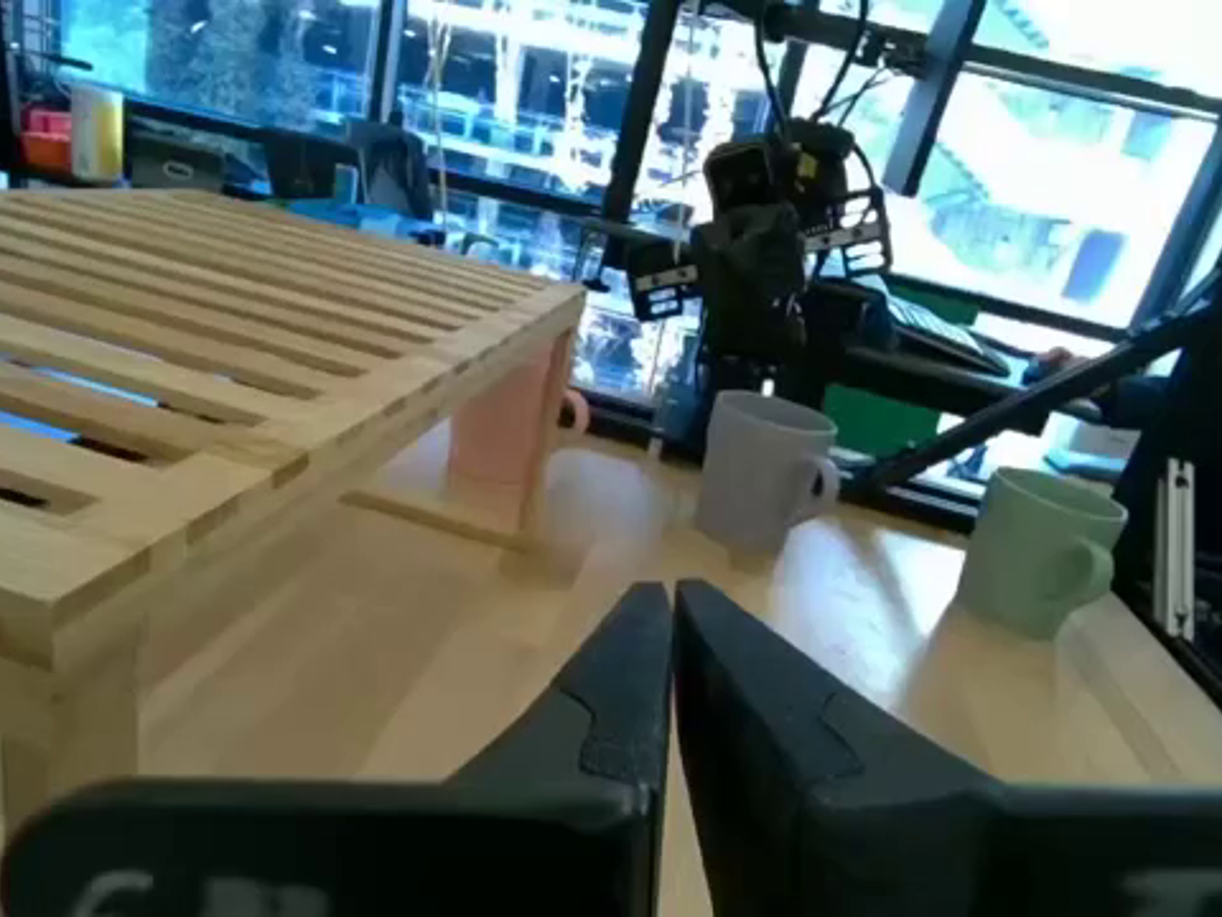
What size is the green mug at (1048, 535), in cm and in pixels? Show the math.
Real size: about 11.9 cm
Endpoints: (1019, 630), (1066, 479)
Size in pixels = sqrt((1066 - 1019)^2 + (630 - 479)^2) = 158 px
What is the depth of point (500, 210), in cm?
318.6
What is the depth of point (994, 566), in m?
0.595
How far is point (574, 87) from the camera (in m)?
3.060
